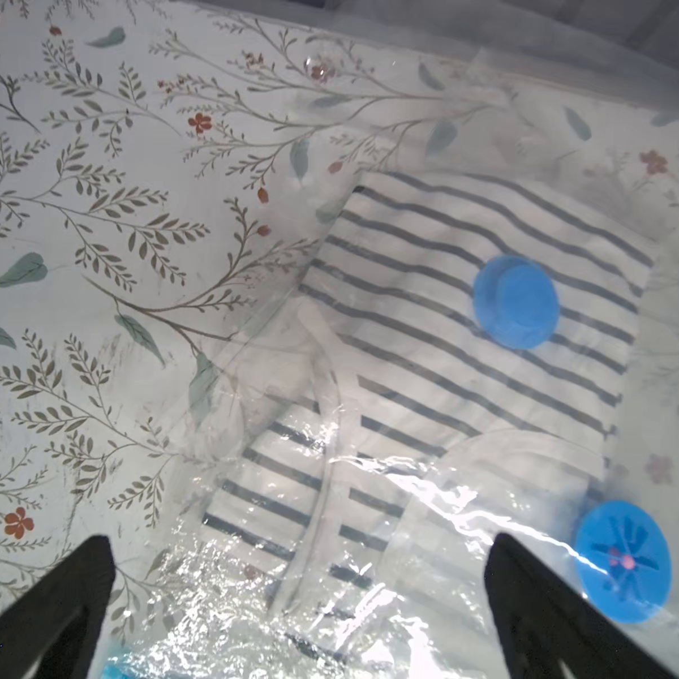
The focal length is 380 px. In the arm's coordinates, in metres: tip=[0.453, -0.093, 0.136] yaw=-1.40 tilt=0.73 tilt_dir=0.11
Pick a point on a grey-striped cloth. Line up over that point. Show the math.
Grey-striped cloth: at (314, 501)
Spot straight below the gripper: (287, 496)
Error right in the picture ≈ 0.016 m
Error up in the picture ≈ -0.003 m
Picture right, in the arm's axes = (cos(yaw), sin(yaw)) = (cos(-1.40), sin(-1.40)) = (0.170, -0.985)
Picture up, in the arm's axes = (-sin(yaw), cos(yaw)) = (0.985, 0.170)
Move = error right · picture right + error up · picture up = 0.016 · (0.170, -0.985) + (-0.003) · (0.985, 0.170) = (0.000, -0.016) m
New position = tip + move = (0.453, -0.093) + (0.000, -0.016) = (0.453, -0.109) m
Length of the move = √(0.000² + (-0.016)²) = 0.016 m
Lined up to begin with (within 0.02 m)? 0.016 < 0.02, so yes
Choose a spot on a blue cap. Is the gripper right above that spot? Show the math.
Blue cap: at (518, 309)
Spot straight below the gripper: (287, 496)
Error right in the picture ≈ 0.135 m
Error up in the picture ≈ 0.096 m
Picture right, in the arm's axes = (cos(yaw), sin(yaw)) = (cos(-1.40), sin(-1.40)) = (0.170, -0.985)
Picture up, in the arm's axes = (-sin(yaw), cos(yaw)) = (0.985, 0.170)
Move = error right · picture right + error up · picture up = 0.135 · (0.170, -0.985) + 0.096 · (0.985, 0.170) = (0.118, -0.117) m
New position = tip + move = (0.453, -0.093) + (0.118, -0.117) = (0.571, -0.210) m
Length of the move = √(0.118² + (-0.117)²) = 0.166 m
Lined up (within 0.02 m)? 0.166 ≥ 0.02, so no
